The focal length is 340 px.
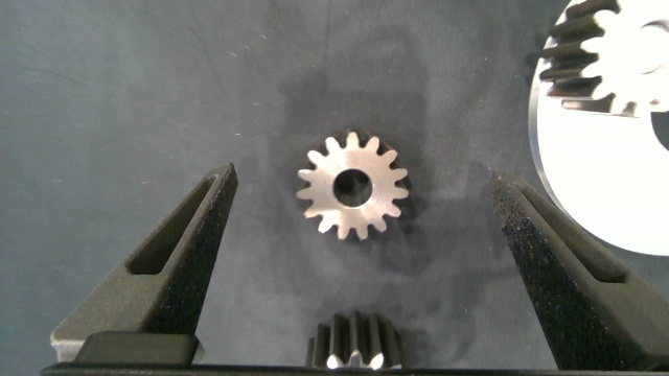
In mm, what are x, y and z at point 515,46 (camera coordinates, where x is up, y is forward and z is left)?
(58, 139, -75)

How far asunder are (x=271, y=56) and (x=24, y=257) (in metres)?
0.160

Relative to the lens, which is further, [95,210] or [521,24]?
[95,210]

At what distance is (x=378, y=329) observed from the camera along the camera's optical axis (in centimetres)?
17.0

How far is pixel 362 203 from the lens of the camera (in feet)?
0.449

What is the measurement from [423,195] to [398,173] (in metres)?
0.035

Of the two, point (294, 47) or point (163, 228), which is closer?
point (163, 228)

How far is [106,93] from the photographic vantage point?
0.148 meters

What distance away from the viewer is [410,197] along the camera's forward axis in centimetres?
15.6

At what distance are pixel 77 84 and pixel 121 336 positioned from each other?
5.27 inches

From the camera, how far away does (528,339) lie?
0.572 ft

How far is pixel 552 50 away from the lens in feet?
0.413

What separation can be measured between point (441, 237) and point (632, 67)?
0.093 metres

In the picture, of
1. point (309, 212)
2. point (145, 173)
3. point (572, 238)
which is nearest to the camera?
point (572, 238)

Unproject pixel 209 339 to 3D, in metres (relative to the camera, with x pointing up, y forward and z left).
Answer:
(-0.081, 0.180, 0.066)

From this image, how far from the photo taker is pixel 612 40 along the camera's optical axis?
0.102m

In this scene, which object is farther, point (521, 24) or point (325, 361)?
point (325, 361)

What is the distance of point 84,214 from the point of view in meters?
0.163

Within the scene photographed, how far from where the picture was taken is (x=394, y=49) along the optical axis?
0.140 metres

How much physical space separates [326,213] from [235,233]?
53mm

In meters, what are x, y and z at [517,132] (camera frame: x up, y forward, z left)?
(0.024, 0.148, -0.081)

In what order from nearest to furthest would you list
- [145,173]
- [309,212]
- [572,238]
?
1. [572,238]
2. [309,212]
3. [145,173]

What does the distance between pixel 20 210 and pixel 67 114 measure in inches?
2.21
